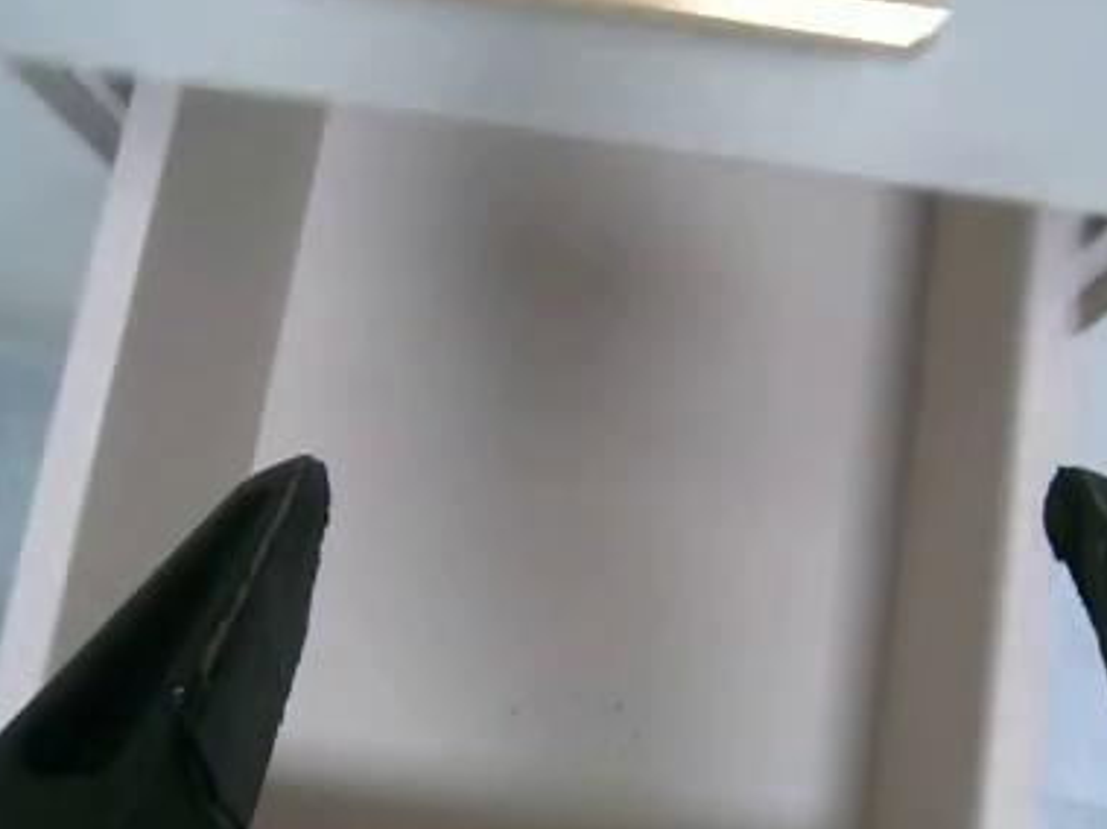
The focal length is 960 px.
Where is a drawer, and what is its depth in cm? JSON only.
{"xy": [670, 380], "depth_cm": 48.4}
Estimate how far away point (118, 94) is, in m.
0.35
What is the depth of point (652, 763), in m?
0.45
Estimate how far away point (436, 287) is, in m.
0.49
